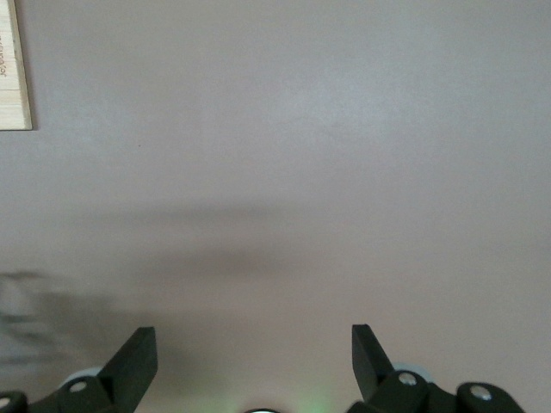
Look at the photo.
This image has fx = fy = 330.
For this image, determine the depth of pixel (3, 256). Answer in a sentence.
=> It's 24.4 inches away.
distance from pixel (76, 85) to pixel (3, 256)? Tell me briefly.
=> roughly 13.8 inches
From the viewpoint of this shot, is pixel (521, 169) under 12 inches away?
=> no
